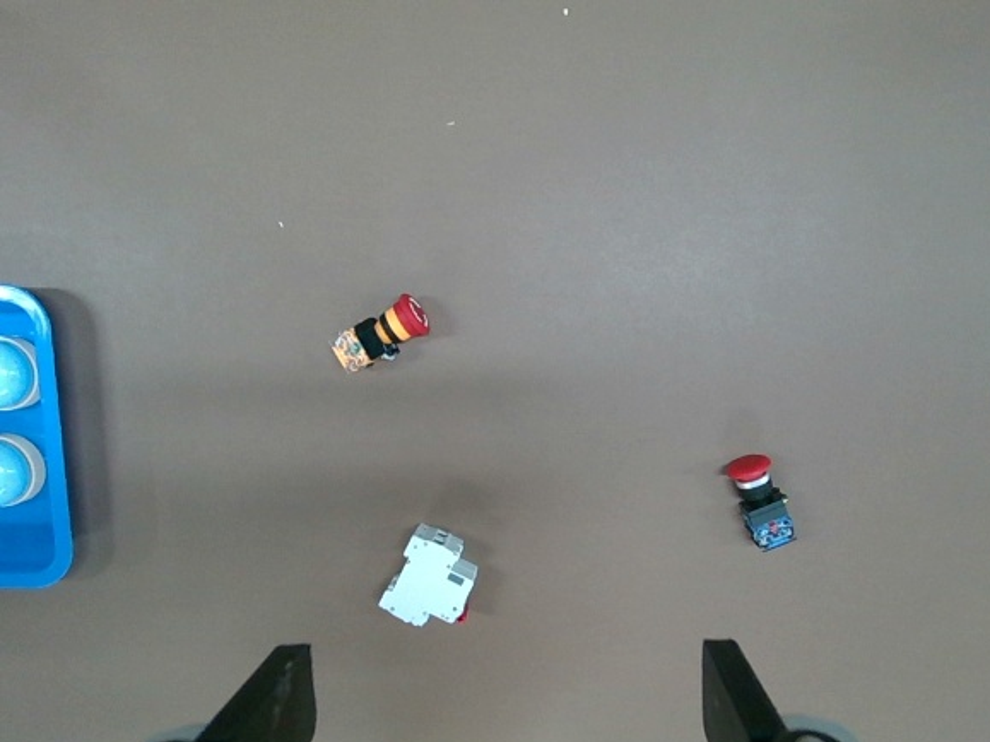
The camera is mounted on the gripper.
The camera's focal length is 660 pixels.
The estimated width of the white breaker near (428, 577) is 6 cm.
